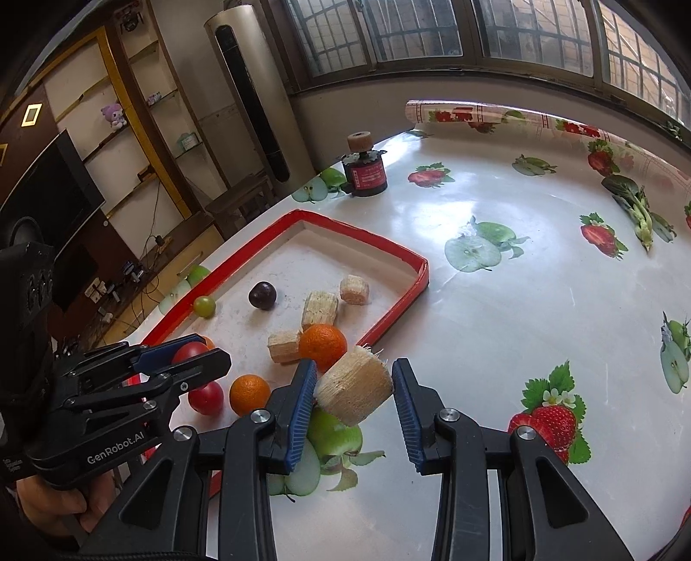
Prompt: How far does the spot at pixel (524, 323) sit from the table near (497, 302)?
Response: 3.1cm

Prompt: What distance separates the spot at pixel (175, 336) from the camera?
Response: 27.4cm

Prompt: Need depth of the spot at pixel (546, 341) from the camera.
Response: 17.0cm

Prompt: Please report the distance between the lens and the table near (497, 302).
Response: 20.6cm

Prompt: Estimate the distance from the camera to the spot at pixel (211, 269).
Response: 32.4cm

Prompt: Camera-to-spot at pixel (362, 129) range?
Response: 151.6cm

Prompt: Give me the range from the camera to the spot at pixel (508, 231).
Response: 25.6cm

Prompt: Could you estimate how far the spot at pixel (524, 323) is from the camera?
Response: 18.7cm

